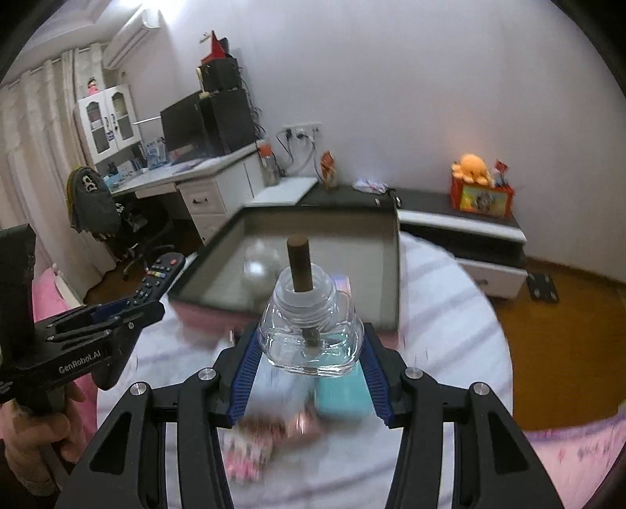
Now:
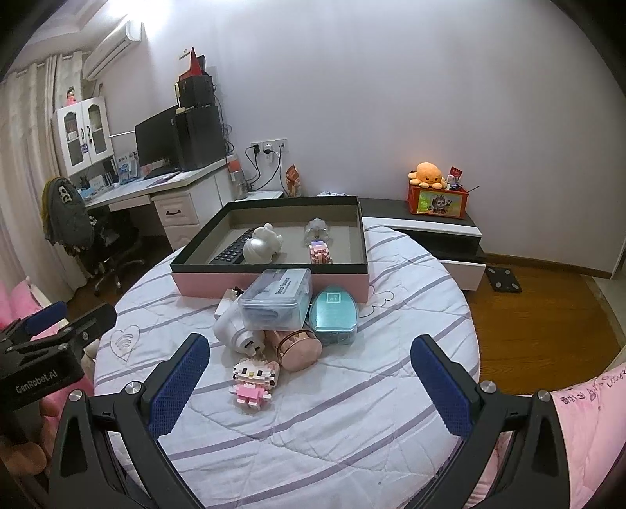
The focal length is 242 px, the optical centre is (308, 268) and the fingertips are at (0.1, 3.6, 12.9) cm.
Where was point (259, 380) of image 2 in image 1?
[248, 458]
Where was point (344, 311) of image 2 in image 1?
[359, 387]
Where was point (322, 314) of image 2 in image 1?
[331, 387]
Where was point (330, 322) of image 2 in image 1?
[338, 401]
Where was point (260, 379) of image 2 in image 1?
[248, 457]
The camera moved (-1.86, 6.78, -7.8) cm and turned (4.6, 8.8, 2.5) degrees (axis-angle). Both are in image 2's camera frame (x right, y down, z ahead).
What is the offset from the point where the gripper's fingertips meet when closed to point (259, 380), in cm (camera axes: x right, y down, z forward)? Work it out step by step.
Match in image 1: (248, 458)
Lens distortion: too large to triangulate
Estimated depth ≈ 20.8 cm
Right of the camera ≈ -4.5 cm
Down from the camera ≈ 10.6 cm
From the fingertips = (right, down, depth) − fingertips = (-4.5, 10.6, 20.8) − (0.1, 3.6, 12.9) = (-4.6, 7.0, 7.9) cm
Would the fingertips close on that exact spot? no
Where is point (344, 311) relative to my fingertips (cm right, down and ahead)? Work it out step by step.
Match in image 1: (359, 387)
Lens distortion: too large to triangulate
Estimated depth ≈ 25.9 cm
Right of the camera ≈ 4.0 cm
Down from the camera ≈ 4.7 cm
From the fingertips = (right, down, depth) − fingertips = (4.0, 4.7, 25.9) − (0.1, 3.6, 12.9) = (3.9, 1.1, 13.0) cm
Would the fingertips close on that exact spot? no
